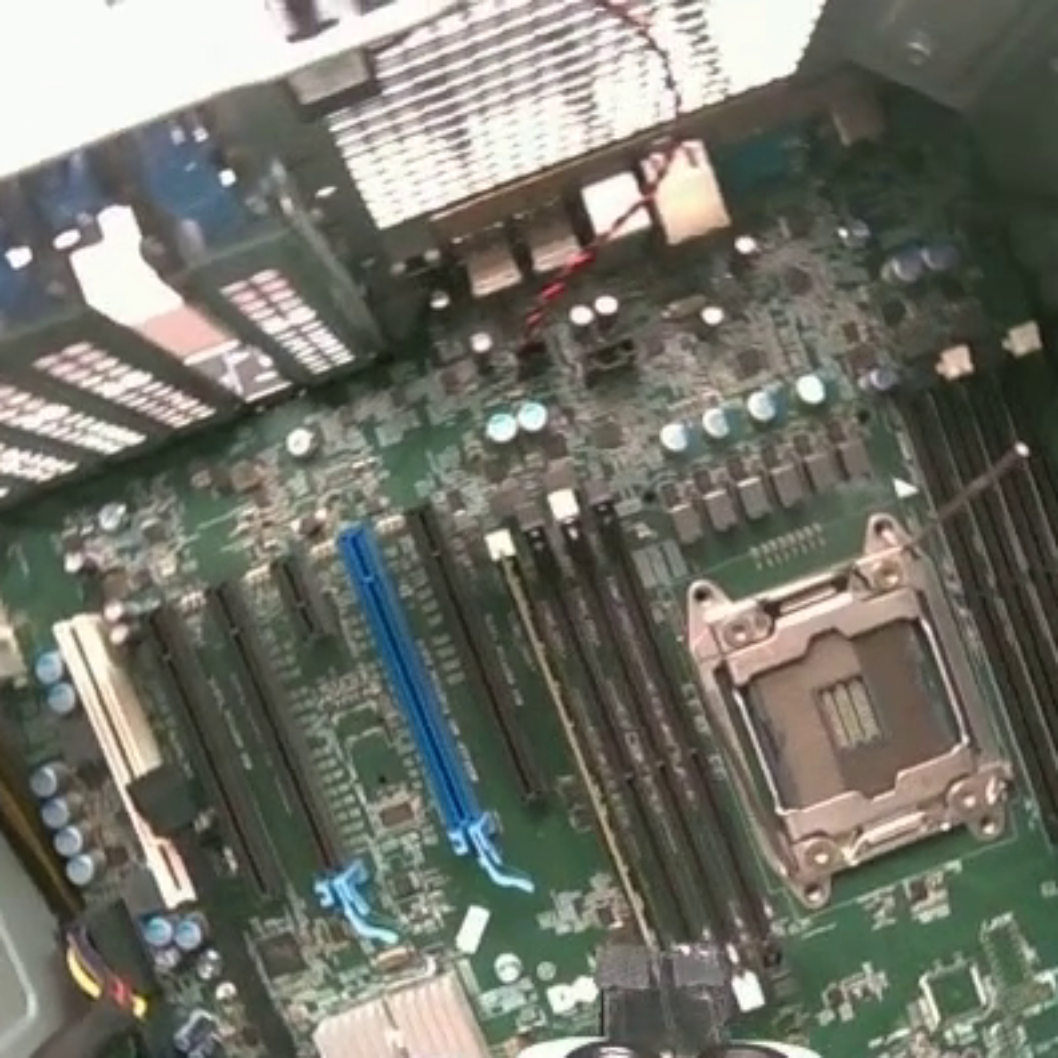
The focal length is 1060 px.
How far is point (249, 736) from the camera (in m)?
0.310
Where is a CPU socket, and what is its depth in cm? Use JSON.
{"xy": [837, 674], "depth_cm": 31.0}
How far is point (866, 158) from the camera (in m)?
0.304
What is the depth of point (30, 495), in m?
0.300
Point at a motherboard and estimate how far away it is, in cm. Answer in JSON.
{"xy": [682, 607], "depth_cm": 31.1}
